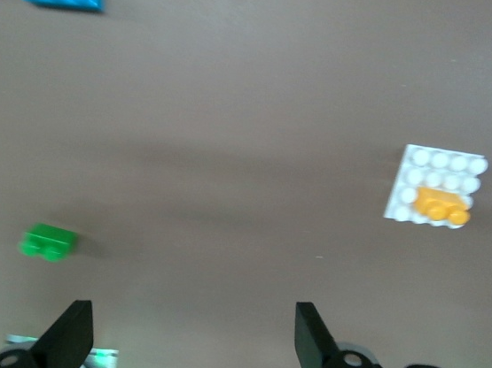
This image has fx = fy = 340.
The real-world width of the green two-stud brick @ (x=49, y=241) is close to 5.7 cm.
The green two-stud brick @ (x=49, y=241) is at a depth of 52.4 cm.
The physical length of the green two-stud brick @ (x=49, y=241) comes to roughly 8.5 cm.
The distance from the camera to the block @ (x=442, y=206) is 50.8 cm.
